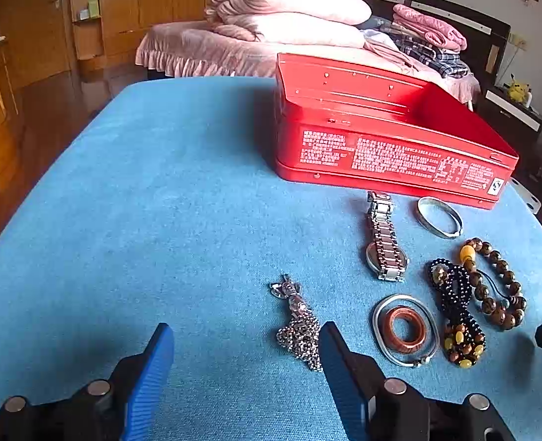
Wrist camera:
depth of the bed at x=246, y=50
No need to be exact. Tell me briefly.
103cm or so.
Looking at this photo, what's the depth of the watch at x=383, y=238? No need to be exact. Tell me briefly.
Looks like 20cm.
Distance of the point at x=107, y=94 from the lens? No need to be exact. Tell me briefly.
About 203cm from the camera.
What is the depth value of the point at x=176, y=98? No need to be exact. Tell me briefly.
It's roughly 40cm from the lens.
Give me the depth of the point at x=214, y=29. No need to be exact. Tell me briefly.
Maybe 122cm.
